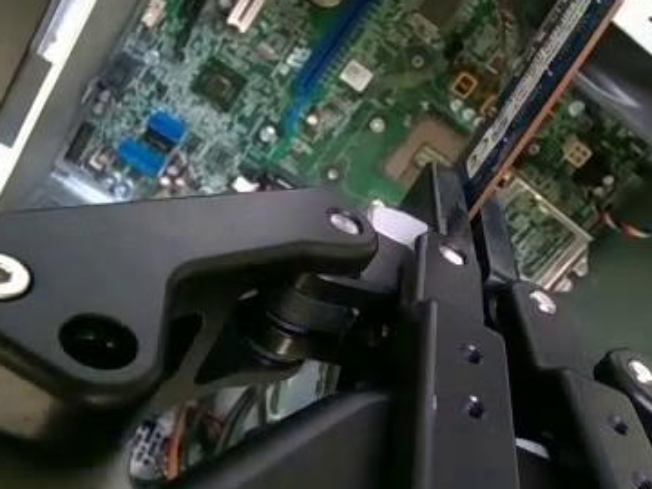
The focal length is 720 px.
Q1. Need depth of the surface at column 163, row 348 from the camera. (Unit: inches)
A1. 2.9

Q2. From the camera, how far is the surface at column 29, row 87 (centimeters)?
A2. 21.7

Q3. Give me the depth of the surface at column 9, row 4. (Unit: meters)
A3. 0.202

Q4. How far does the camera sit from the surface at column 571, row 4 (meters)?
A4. 0.133

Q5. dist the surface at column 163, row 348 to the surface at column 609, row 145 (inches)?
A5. 12.9

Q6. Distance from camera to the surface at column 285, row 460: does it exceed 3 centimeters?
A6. Yes.

